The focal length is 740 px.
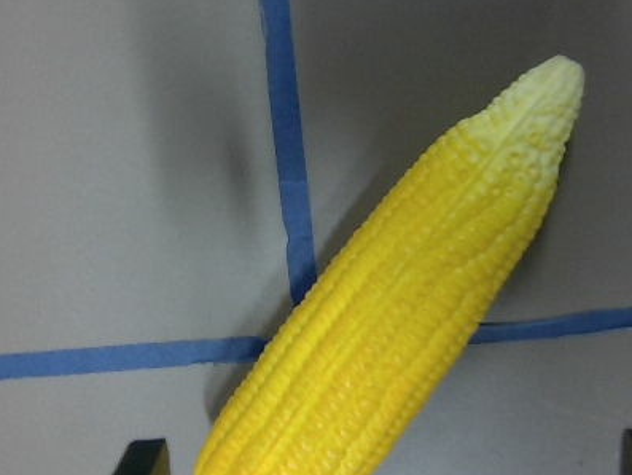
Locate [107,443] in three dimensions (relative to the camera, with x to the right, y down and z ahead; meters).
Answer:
(-0.079, 0.077, 0.287)

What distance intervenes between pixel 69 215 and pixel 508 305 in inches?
6.34

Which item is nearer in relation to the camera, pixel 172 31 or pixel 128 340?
pixel 172 31

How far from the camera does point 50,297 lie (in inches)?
10.77

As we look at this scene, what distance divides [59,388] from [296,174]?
0.395 feet

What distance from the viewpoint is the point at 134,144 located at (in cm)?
25.8

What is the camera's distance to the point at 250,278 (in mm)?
268

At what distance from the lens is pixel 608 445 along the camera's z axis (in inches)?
10.97

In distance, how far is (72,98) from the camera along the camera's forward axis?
0.25m

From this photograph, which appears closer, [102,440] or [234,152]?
[234,152]

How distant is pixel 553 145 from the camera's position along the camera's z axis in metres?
0.22

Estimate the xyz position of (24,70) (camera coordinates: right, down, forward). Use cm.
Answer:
(-10.0, -5.7, 25.2)

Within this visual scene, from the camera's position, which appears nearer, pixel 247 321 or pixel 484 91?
pixel 484 91

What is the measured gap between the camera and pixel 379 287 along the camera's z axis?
0.22 metres

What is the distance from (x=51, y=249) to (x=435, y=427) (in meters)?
0.15

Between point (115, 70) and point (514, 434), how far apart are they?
0.642ft

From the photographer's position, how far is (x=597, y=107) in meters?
0.25

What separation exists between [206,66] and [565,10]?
0.403 feet

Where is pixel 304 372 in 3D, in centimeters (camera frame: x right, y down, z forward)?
(-0.3, 4.1, 23.0)

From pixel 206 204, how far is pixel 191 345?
0.05m

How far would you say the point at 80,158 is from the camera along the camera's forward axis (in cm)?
26.0
